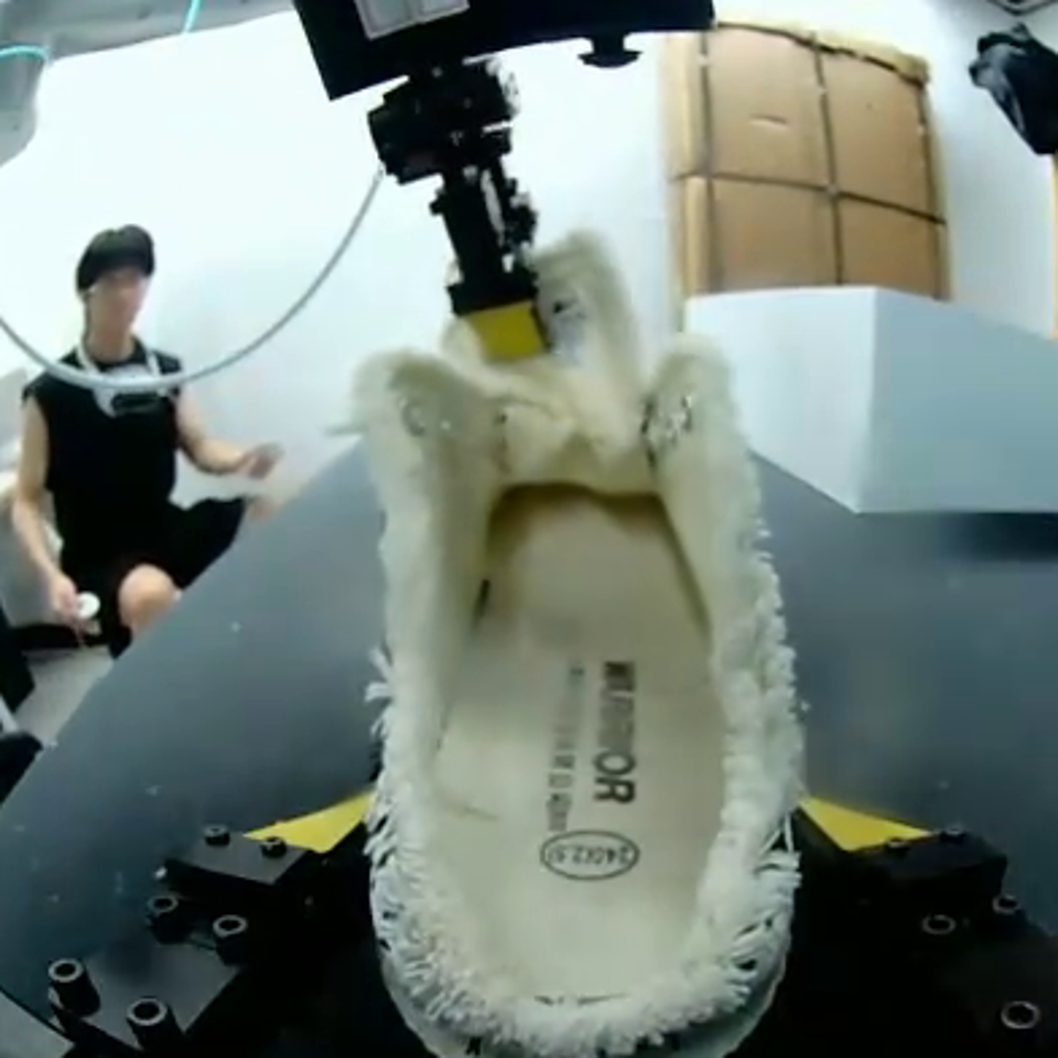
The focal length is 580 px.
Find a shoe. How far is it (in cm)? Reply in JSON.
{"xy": [584, 867], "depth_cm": 9.7}
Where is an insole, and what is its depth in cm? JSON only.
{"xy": [578, 754], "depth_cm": 11.7}
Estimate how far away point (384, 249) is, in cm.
121.8
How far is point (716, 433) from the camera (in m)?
0.111
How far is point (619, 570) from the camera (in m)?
0.152
